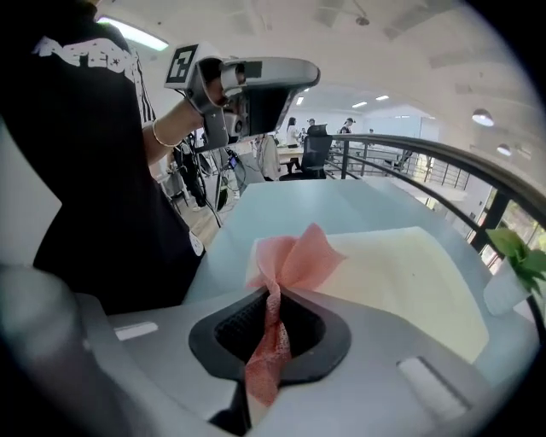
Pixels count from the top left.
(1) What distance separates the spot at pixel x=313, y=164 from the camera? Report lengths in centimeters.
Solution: 160.1
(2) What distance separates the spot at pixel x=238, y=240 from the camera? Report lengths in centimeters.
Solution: 30.7
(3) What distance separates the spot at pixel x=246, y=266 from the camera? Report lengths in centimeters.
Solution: 24.0
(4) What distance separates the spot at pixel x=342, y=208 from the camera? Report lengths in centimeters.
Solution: 38.4
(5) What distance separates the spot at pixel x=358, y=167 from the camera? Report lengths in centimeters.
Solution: 310.9
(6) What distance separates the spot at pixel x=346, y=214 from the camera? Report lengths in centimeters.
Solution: 35.4
